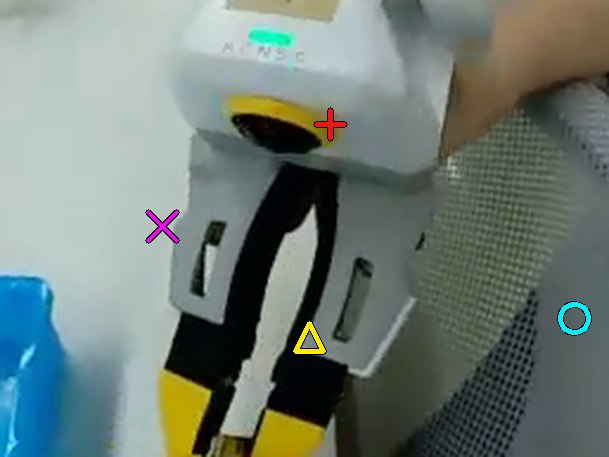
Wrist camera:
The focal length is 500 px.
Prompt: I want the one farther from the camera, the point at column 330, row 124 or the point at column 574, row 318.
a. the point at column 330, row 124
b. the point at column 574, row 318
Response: b. the point at column 574, row 318

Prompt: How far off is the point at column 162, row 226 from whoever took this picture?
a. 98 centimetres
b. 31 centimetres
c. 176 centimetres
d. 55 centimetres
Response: b. 31 centimetres

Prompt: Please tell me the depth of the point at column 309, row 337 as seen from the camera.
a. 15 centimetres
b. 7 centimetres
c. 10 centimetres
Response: a. 15 centimetres

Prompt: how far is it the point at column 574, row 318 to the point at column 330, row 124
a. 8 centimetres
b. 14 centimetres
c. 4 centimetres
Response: b. 14 centimetres

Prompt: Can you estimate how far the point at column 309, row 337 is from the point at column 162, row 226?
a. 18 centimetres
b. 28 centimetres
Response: a. 18 centimetres

